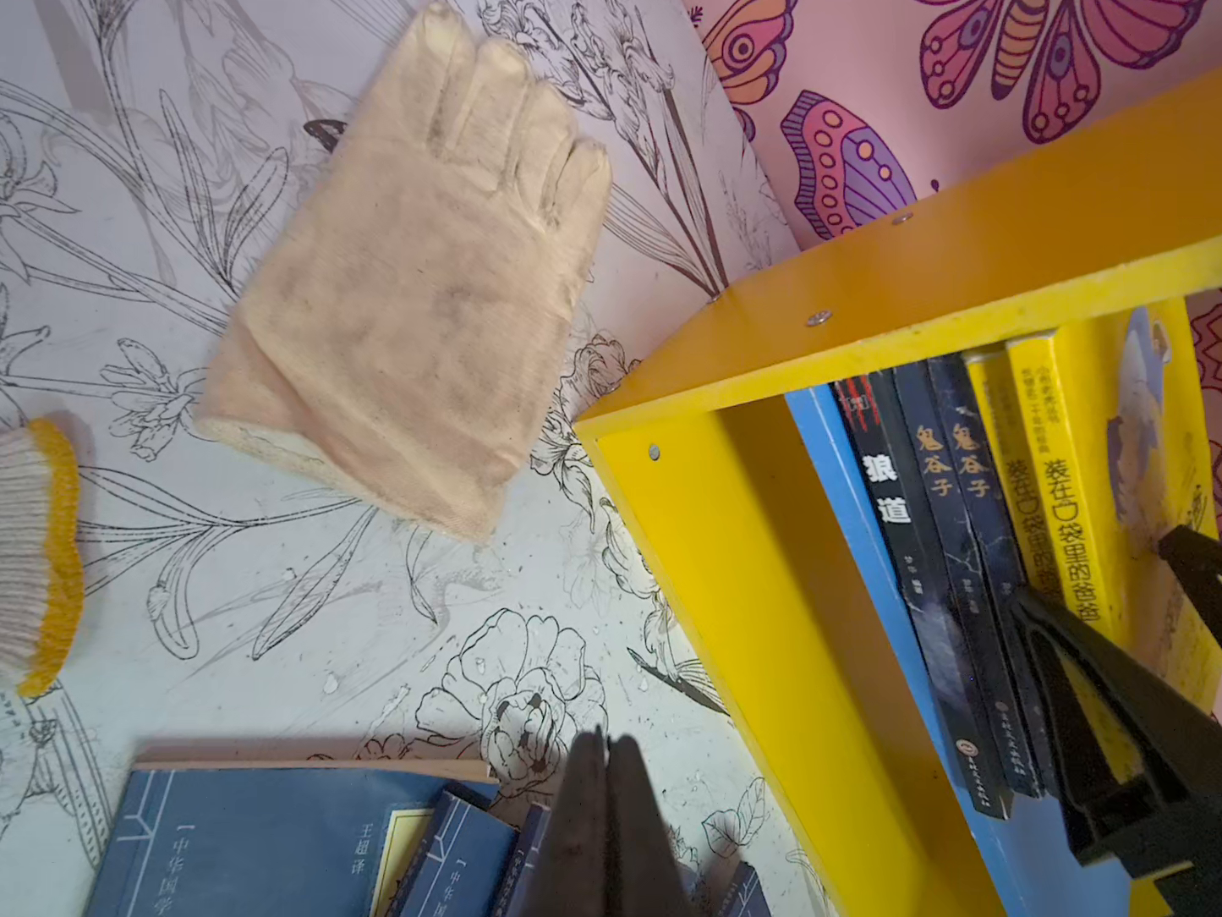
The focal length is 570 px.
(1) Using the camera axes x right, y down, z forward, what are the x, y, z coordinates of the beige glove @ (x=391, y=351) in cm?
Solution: (-9.4, -3.8, 25.3)
